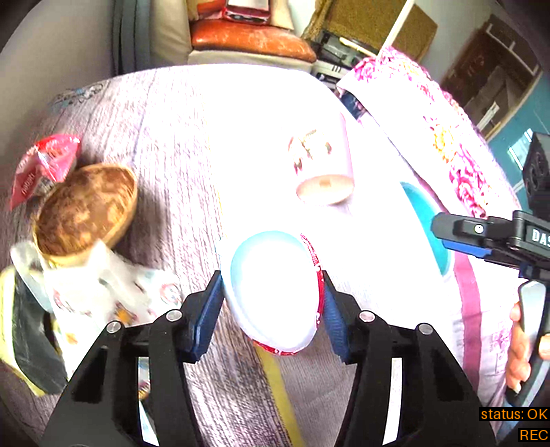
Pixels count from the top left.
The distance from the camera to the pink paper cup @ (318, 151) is 16.2 centimeters.
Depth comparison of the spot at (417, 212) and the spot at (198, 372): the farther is the spot at (417, 212).
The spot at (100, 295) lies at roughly 8.9 centimeters from the camera.
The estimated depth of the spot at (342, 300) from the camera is 8.9 centimeters.
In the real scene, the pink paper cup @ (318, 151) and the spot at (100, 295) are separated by 18.6 centimeters, point to point.
